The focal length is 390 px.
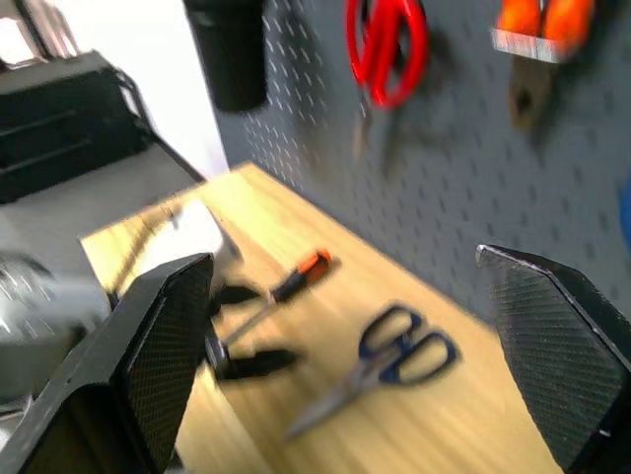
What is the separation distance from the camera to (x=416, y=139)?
1.162ft

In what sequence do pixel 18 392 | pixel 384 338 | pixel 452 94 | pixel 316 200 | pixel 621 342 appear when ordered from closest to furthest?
pixel 621 342
pixel 18 392
pixel 452 94
pixel 384 338
pixel 316 200

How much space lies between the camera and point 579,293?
0.070 metres

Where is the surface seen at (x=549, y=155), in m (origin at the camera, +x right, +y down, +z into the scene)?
(0.165, -0.055, 0.263)

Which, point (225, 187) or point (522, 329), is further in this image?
point (225, 187)

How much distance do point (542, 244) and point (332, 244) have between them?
0.253 m

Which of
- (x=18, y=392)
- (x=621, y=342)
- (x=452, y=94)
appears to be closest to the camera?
(x=621, y=342)

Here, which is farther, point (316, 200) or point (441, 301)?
point (316, 200)

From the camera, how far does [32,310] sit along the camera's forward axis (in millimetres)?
225

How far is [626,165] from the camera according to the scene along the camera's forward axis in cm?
22.9

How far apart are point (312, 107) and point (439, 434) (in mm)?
371

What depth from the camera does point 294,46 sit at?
17.01 inches

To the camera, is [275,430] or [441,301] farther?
[441,301]

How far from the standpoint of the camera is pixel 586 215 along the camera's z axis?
0.265 metres

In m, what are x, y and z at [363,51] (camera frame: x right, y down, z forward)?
(0.042, -0.144, 0.302)

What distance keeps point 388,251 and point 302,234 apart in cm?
11.8

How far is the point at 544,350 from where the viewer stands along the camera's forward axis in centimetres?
7.5

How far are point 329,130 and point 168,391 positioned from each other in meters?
0.432

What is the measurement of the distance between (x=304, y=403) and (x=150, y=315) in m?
0.316

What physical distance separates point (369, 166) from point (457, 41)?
0.594 ft

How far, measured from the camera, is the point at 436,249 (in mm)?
420

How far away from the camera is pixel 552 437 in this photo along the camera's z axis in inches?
2.93

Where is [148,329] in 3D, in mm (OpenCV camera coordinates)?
(-27, 16, 65)
